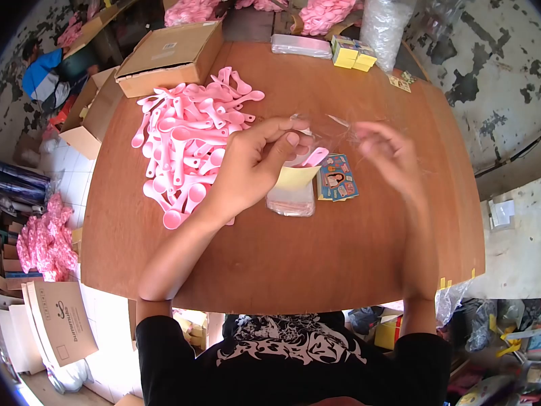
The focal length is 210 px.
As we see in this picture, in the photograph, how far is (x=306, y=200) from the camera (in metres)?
0.394

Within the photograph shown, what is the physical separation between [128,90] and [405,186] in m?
0.713

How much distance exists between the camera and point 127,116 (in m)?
0.455

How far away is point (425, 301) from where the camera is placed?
28.5cm

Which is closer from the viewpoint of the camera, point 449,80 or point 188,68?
point 188,68

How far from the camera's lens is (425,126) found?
51.4 cm

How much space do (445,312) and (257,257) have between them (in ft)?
2.211

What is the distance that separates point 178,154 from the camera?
0.362 meters

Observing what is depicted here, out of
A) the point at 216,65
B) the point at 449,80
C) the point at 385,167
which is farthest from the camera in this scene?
the point at 449,80

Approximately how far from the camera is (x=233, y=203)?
0.707ft

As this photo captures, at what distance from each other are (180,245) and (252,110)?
1.176ft

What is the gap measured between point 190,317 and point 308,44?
125.0cm

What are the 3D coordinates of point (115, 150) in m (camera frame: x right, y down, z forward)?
(-0.407, -0.137, 0.423)

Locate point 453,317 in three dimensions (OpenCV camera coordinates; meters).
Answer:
(0.936, 0.594, 0.639)

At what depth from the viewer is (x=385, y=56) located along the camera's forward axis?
20.22 inches

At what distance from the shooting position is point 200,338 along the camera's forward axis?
84.7 centimetres

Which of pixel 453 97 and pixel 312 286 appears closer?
pixel 312 286

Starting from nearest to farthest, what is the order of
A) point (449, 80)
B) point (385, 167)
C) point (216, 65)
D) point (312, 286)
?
point (385, 167) → point (312, 286) → point (216, 65) → point (449, 80)

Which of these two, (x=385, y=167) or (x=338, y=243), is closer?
(x=385, y=167)

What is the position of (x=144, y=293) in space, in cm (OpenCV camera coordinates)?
(-20.0, 13.8, 26.3)

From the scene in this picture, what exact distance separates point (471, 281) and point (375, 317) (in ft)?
2.666

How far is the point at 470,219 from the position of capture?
449mm

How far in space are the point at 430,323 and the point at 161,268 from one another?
0.459 m
